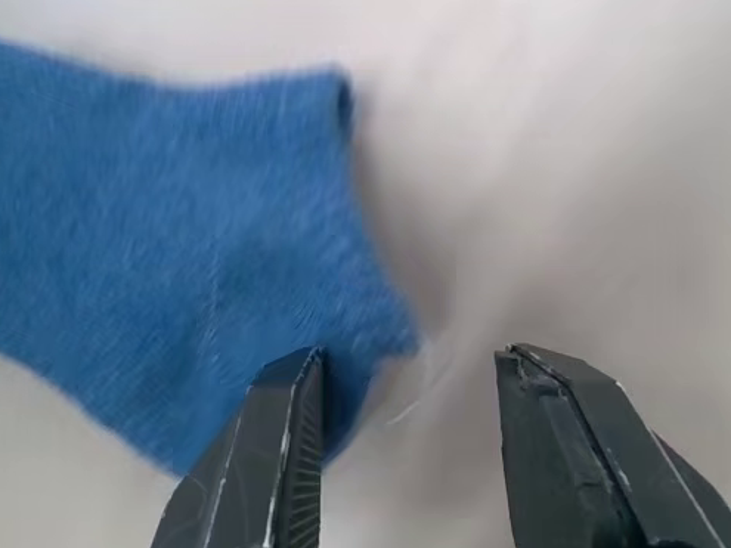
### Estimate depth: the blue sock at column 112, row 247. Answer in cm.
Around 11.3 centimetres

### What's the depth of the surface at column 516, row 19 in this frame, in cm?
Around 13.8 centimetres

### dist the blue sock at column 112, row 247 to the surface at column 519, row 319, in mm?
Around 81 millimetres

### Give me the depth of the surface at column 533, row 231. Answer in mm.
Around 121 millimetres

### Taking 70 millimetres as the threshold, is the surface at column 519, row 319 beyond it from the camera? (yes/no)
Yes

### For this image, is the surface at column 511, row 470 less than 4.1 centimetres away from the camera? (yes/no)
No

